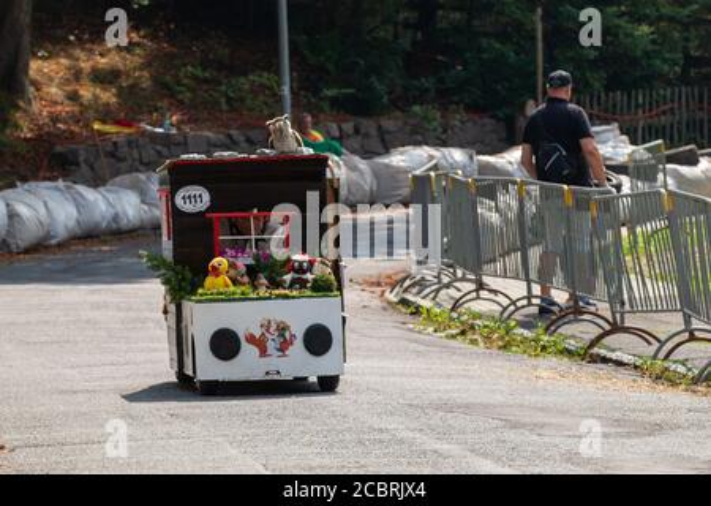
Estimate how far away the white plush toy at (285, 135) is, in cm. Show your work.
Edges: (285, 114), (285, 153)
Actual size ≈ 28.5 cm
Size in the image = 153 - 114 = 39 px
Focal length ≈ 2180 px
Distance from the camera = focal length * actual size / size in the image = 2180 * 28.5 / 39 = 1593.1 cm
